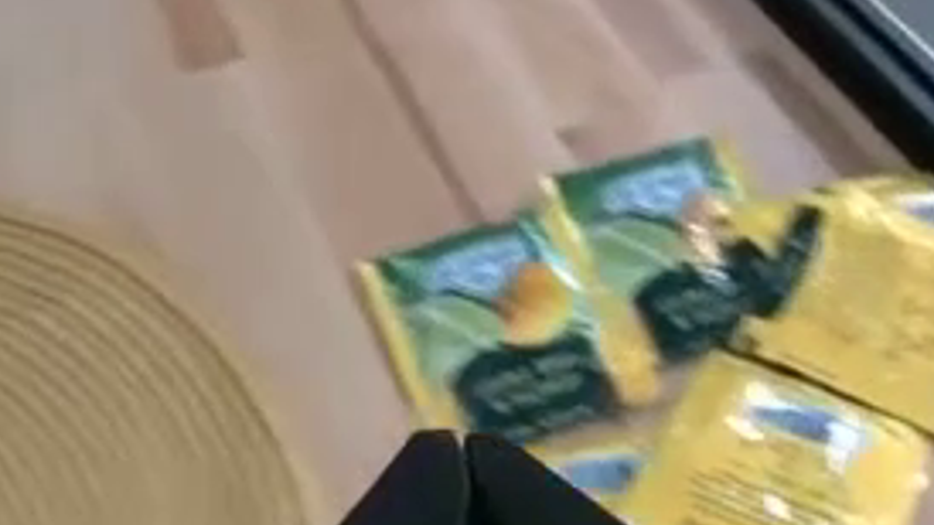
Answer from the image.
| estimated width of the yellow tea sachet @ column 506, row 356 | 6 cm |
